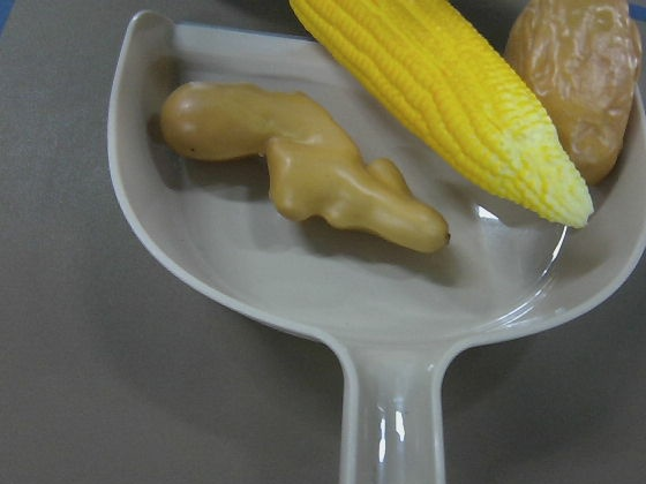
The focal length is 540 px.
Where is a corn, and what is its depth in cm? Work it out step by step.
Position in the image: (413, 52)
Opposite edges: (416, 134), (496, 52)
Span in pixels = √((496 − 416)² + (134 − 52)²) = 115 px
True span ≈ 4.6 cm
Depth = focal length × true span / span in pixels = 540 × 4.6 / 115 = 21.6 cm
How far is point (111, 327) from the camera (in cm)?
22.7
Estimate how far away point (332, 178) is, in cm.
22.8
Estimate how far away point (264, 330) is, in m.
0.23
